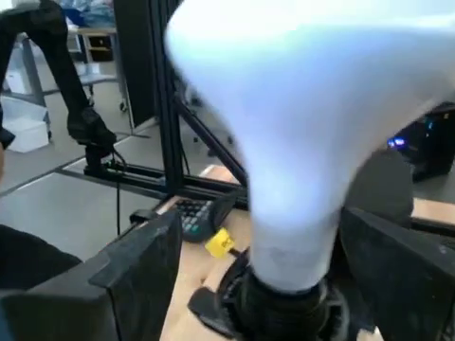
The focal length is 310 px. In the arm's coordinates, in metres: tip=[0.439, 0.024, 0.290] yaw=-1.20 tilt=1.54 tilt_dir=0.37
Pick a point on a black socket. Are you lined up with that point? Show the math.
Black socket: at (282, 303)
Going straight down, the gripper lands at: (263, 222)
Error right in the picture ≈ 0.010 m
Error up in the picture ≈ 0.001 m
Picture right, in the arm's axes = (cos(yaw), sin(yaw)) = (cos(-1.20), sin(-1.20)) = (0.362, -0.932)
Picture up, in the arm's axes = (-sin(yaw), cos(yaw)) = (0.932, 0.362)
Move = error right * picture right + error up * picture up = 0.010 * (0.362, -0.932) + 0.001 * (0.932, 0.362) = (0.005, -0.009) m
Goal = tip + move = (0.439, 0.024) + (0.005, -0.009) = (0.444, 0.015) m
Length of the move = sqrt(0.005^2 + (-0.009)^2) = 0.010 m
Lined up (within 0.02 m)? 0.010 < 0.02, so yes
